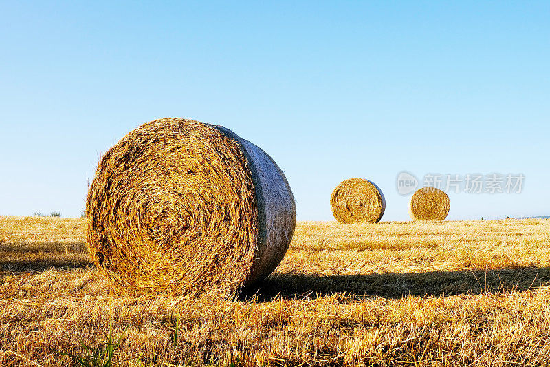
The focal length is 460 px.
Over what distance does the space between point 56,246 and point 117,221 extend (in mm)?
4961

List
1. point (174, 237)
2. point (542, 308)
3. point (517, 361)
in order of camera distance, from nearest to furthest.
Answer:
point (517, 361), point (542, 308), point (174, 237)

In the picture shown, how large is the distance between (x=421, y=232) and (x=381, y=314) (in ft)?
31.8

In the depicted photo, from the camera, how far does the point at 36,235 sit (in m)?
12.7

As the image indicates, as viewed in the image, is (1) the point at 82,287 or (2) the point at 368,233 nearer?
(1) the point at 82,287

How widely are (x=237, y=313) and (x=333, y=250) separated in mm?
4987

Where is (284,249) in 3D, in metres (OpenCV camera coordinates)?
(0.13, 0.86, 5.96)

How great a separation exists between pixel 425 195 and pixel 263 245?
57.7 ft

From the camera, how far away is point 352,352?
122 inches

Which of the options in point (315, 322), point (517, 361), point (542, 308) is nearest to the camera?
point (517, 361)

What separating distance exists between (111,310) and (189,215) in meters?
1.45

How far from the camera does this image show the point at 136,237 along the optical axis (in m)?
5.61

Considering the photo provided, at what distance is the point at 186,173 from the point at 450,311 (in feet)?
10.5

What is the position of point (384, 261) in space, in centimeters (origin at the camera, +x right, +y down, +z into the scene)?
(183, 131, 764)

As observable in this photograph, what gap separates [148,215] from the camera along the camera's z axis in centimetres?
555

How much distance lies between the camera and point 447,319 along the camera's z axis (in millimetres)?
3926

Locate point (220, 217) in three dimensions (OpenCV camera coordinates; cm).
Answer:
(-63, 39, 527)

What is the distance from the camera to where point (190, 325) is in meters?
3.86

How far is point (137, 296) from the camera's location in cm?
569

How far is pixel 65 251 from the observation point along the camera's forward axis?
906cm

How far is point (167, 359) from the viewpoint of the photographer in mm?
3025

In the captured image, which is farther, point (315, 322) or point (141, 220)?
point (141, 220)

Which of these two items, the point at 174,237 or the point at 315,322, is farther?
the point at 174,237
